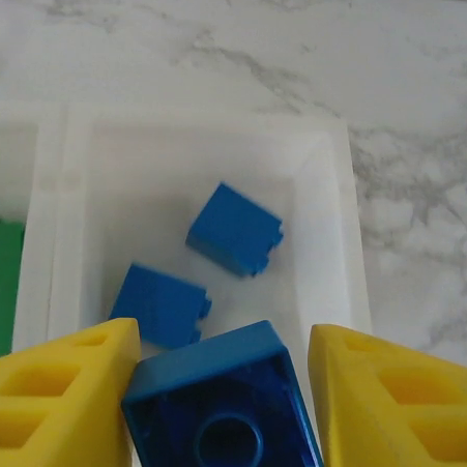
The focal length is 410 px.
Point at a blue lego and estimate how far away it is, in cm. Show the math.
Position in the image: (220, 406)
Edge pixels: (134, 443), (299, 391)
Size in pixels = √((299 − 134)² + (443 − 391)²) = 173 px
Real size ≈ 3.3 cm
Depth = focal length × real size ÷ size in pixels = 410 × 3.3 ÷ 173 = 7.8 cm
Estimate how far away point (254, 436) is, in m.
0.079
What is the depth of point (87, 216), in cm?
15.5
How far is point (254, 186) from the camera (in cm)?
24.9
